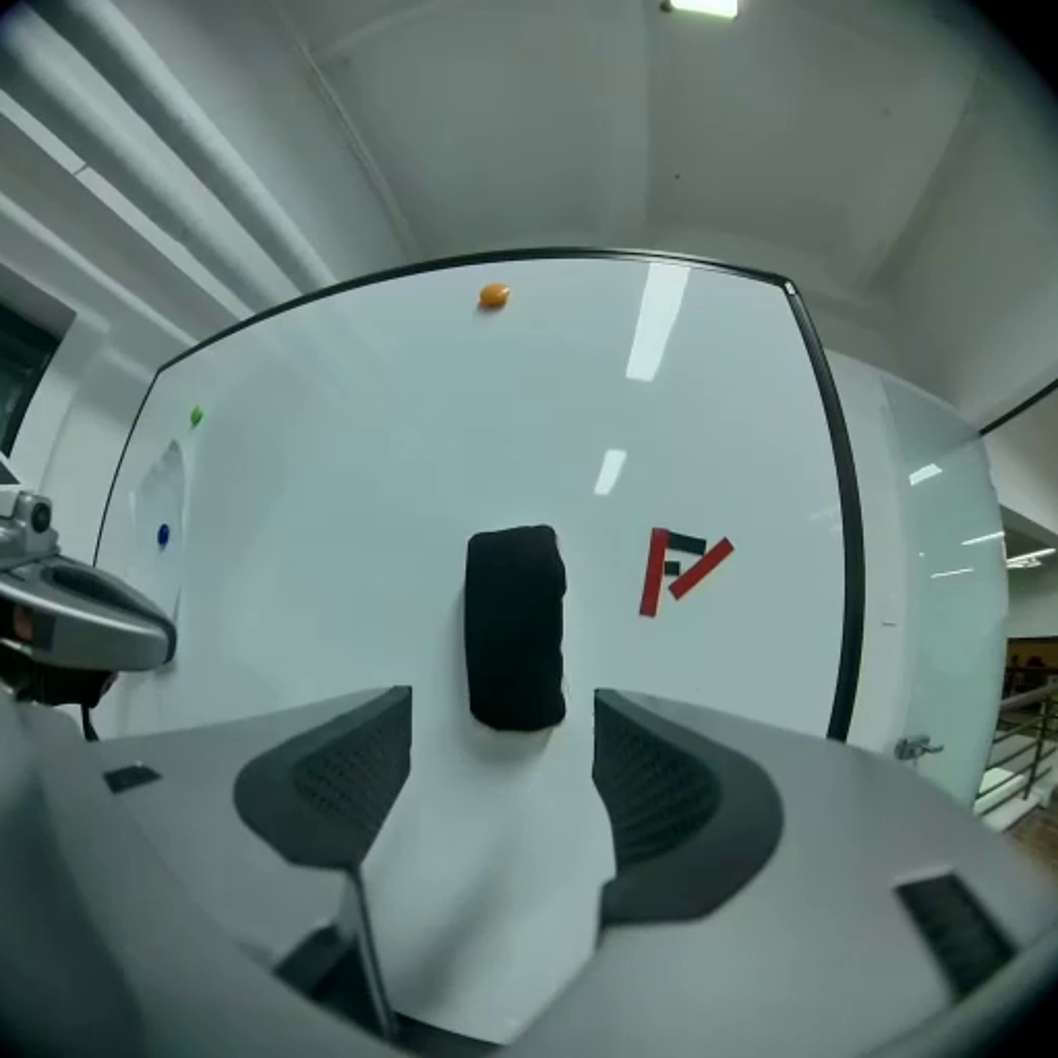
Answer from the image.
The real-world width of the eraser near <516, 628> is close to 5.4 centimeters.
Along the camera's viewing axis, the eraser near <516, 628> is 16.2 centimeters out.
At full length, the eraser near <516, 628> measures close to 11.3 centimeters.
